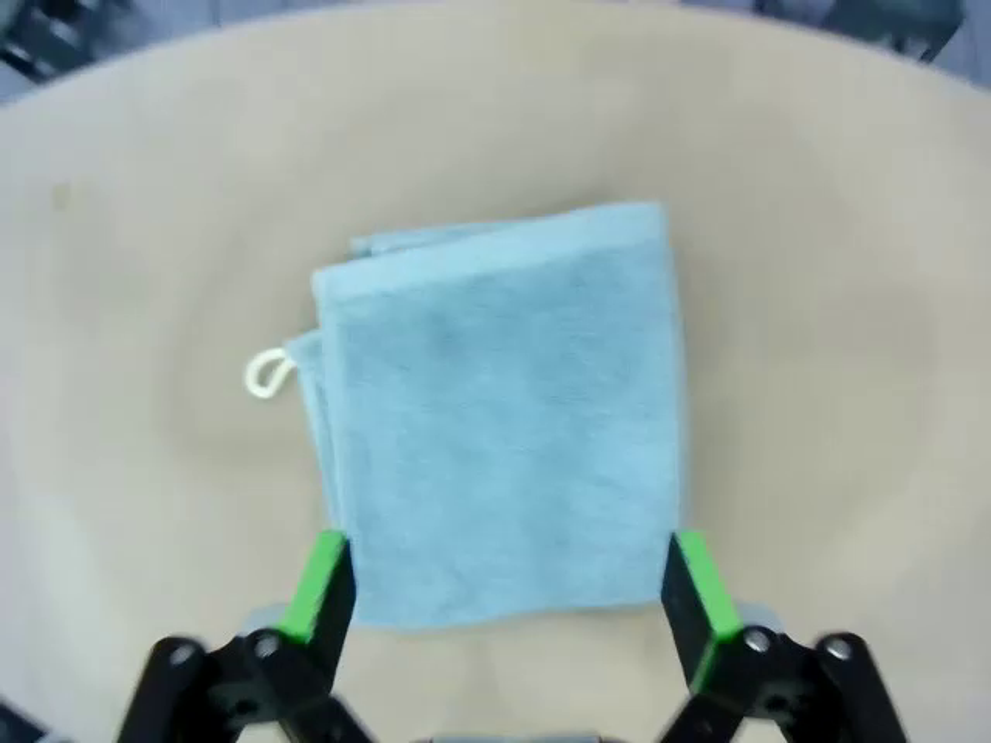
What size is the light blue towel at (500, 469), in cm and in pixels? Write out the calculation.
Physical size ≈ 19.7 cm
Edge pixels: (469, 225), (519, 612)
Apparent size = √((519 - 469)² + (612 - 225)²) = 390 px
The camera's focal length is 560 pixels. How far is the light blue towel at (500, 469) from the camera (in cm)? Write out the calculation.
Distance = focal length × physical size / apparent size = 560 × 19.7 / 390 = 28.3 cm
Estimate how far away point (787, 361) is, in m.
0.259
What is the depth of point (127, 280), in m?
0.298
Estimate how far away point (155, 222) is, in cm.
29.2
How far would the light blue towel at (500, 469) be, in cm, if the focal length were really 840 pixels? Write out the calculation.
Distance = focal length × physical size / apparent size = 840 × 19.7 / 390 = 42.4 cm
